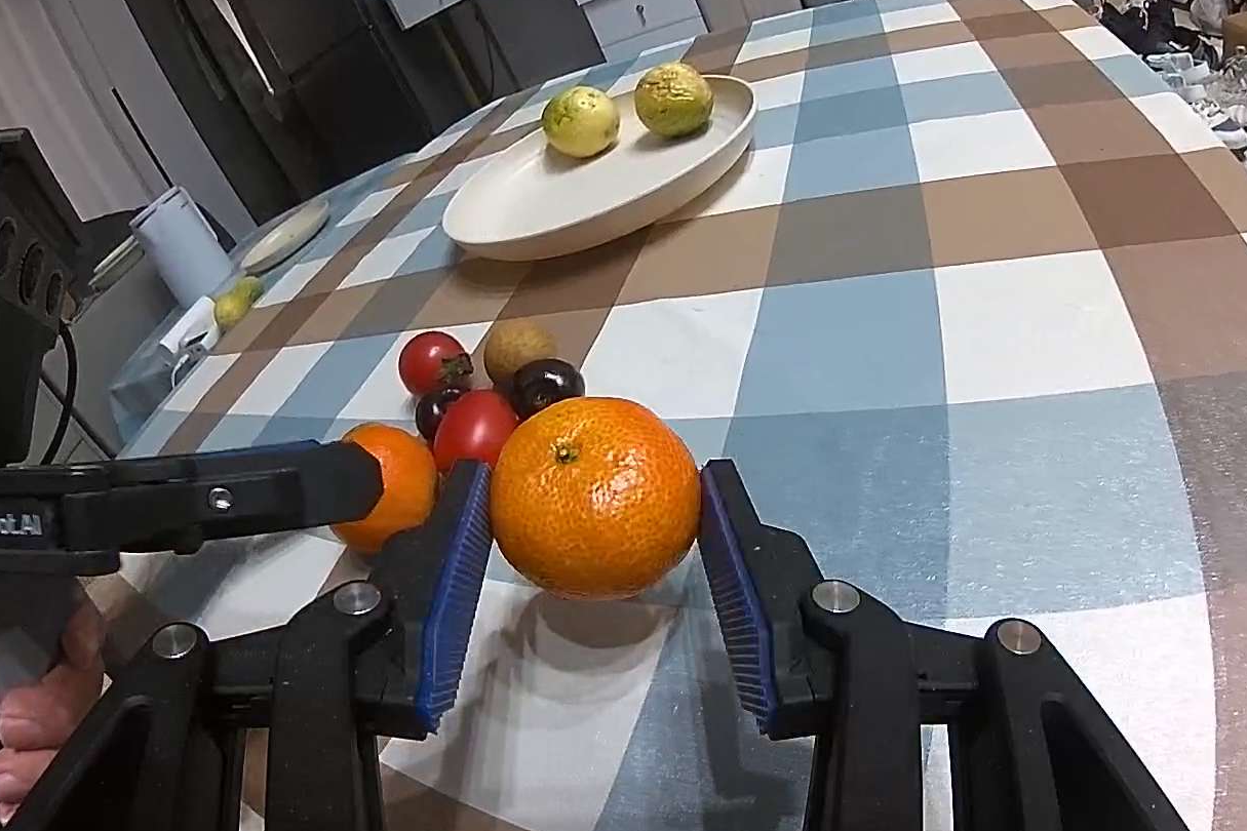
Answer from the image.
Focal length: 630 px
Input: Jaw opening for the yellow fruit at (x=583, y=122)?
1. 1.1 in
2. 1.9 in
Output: 2. 1.9 in
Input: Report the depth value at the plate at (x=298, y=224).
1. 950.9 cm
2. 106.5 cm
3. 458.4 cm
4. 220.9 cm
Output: 2. 106.5 cm
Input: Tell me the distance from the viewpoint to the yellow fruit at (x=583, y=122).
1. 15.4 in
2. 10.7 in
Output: 1. 15.4 in
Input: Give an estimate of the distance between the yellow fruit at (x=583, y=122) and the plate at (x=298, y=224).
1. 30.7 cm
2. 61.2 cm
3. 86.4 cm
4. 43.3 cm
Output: 3. 86.4 cm
